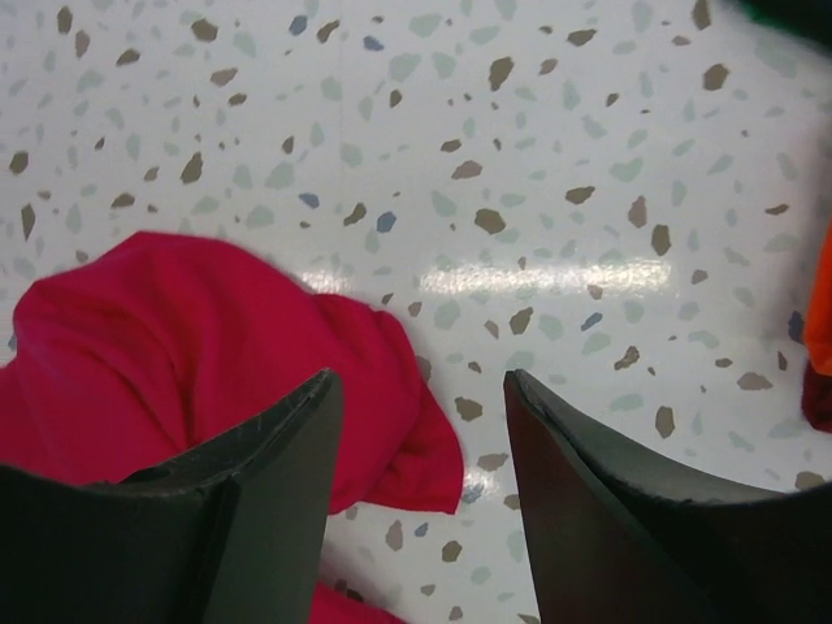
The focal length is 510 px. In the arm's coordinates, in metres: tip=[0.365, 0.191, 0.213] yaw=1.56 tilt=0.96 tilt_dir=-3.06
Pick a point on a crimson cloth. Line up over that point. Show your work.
Crimson cloth: at (157, 345)
Where the gripper would land: (461, 368)
Offset right in the picture: about -0.184 m
Offset up in the picture: about 0.014 m
Picture right, in the arm's axes = (cos(yaw), sin(yaw)) = (cos(1.56), sin(1.56)) = (0.011, 1.000)
Picture up, in the arm's axes = (-sin(yaw), cos(yaw)) = (-1.000, 0.011)
Move = offset right * picture right + offset up * picture up = -0.184 * (0.011, 1.000) + 0.014 * (-1.000, 0.011) = (-0.016, -0.184) m
New position = tip + move = (0.365, 0.191) + (-0.016, -0.184) = (0.349, 0.007) m
Distance to move = sqrt((-0.016)^2 + (-0.184)^2) = 0.185 m
Lined up before the move (within 0.02 m)? 0.185 >= 0.02, so no
